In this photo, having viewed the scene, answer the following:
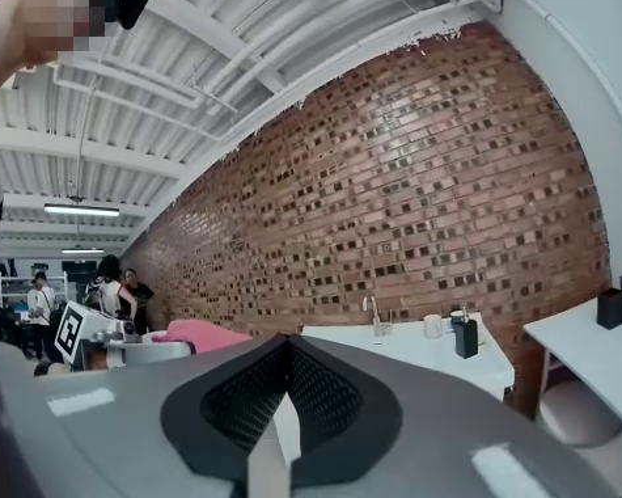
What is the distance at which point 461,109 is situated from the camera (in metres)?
0.80

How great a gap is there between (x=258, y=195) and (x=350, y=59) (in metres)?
1.24

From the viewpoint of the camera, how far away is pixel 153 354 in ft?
0.54

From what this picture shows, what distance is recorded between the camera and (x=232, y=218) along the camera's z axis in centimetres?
170.5

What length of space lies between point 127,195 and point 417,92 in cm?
427.6

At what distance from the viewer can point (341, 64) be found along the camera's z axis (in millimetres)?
1077

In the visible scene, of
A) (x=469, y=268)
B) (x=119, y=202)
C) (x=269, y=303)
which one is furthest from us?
(x=119, y=202)

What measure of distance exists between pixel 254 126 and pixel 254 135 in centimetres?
9.1

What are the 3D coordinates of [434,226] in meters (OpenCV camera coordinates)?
(0.629, -0.110, 0.933)

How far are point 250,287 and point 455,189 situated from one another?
5.084 feet

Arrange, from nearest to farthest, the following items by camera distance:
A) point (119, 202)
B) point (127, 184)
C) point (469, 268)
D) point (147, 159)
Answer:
point (469, 268)
point (147, 159)
point (127, 184)
point (119, 202)

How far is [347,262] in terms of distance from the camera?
1173 millimetres

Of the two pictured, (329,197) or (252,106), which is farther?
(252,106)

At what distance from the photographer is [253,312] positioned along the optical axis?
157.0 cm

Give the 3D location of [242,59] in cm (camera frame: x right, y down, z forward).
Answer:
(-43.7, -128.4, 96.6)

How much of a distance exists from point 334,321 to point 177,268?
7.362 feet

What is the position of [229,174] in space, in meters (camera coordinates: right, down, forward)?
(-0.775, -0.712, 1.734)

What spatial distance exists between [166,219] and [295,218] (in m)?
2.40

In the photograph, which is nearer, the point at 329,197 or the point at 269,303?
the point at 329,197

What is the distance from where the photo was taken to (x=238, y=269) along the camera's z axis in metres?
1.66

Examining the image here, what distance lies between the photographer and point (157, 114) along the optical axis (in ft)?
3.42

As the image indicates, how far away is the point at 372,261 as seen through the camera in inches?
43.29

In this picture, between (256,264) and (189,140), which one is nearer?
(256,264)
